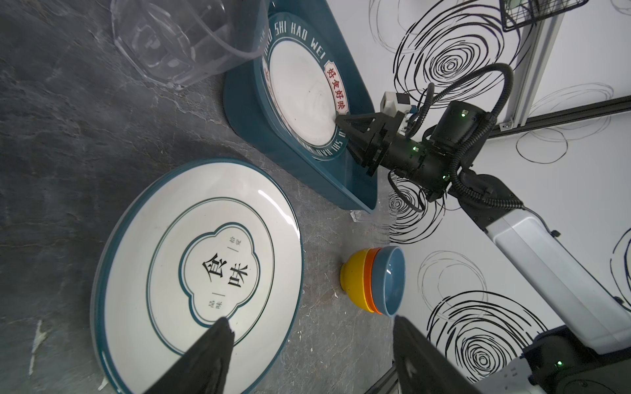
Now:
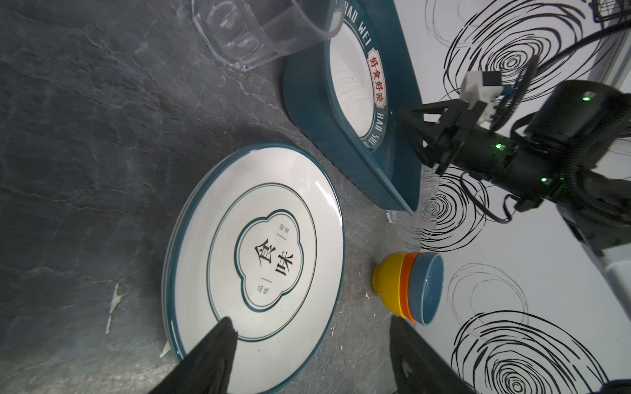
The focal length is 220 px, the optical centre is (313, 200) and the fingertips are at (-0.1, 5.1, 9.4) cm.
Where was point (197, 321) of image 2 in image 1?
[134, 348]
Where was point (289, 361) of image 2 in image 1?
[249, 372]
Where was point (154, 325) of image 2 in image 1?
[89, 358]
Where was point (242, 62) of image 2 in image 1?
[175, 82]
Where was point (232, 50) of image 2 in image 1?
[162, 70]
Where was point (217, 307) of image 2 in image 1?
[161, 329]
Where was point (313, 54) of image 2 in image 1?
[247, 72]
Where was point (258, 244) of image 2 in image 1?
[206, 259]
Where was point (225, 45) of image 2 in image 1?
[153, 66]
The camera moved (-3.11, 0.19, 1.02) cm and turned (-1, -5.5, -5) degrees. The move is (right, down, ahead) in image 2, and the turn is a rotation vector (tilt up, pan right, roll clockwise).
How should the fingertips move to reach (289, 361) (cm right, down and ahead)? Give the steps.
Match in image 1: (249, 372)
Lens distortion: small
Without the rotation = (249, 372) rotated by (1, 5.5, 5) degrees = (258, 357)
Disparity in x = 258 - 289 = -31 px
Pixels from centre = 258 - 313 = -55 px
Depth = (focal length * move right - pixels from centre * move ahead) / disparity = (220 * (-3.11) - (-55) * 1.02) / (-31) = (-684.2 - (-56.1)) / (-31) = -628.1 / (-31) = 20.3 cm
Right of the camera: about -2.2 cm
Down from the camera: about 14.0 cm
From the fingertips = (right, down, depth) - fingertips = (-2.2, 14.0, 20.3) - (-0.1, 5.1, 9.4) = (-2.1, 8.9, 10.9) cm
Would closing now pinch that exact spot? no
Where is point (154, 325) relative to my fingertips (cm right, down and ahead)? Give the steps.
Match in image 1: (89, 358)
Lens distortion: small
Without the rotation = (89, 358) rotated by (1, 5.5, 5) degrees = (119, 322)
Disparity in x = 119 - 154 = -35 px
Pixels from centre = 119 - 313 = -194 px
Depth = (focal length * move right - pixels from centre * move ahead) / disparity = (220 * (-3.11) - (-194) * 1.02) / (-35) = (-684.2 - (-197.88)) / (-35) = -486.32 / (-35) = 13.9 cm
Right of the camera: about -10.1 cm
Down from the camera: about 7.5 cm
From the fingertips = (right, down, depth) - fingertips = (-10.1, 7.5, 13.9) - (-0.1, 5.1, 9.4) = (-10.0, 2.4, 4.5) cm
Would closing now pinch that exact spot? no
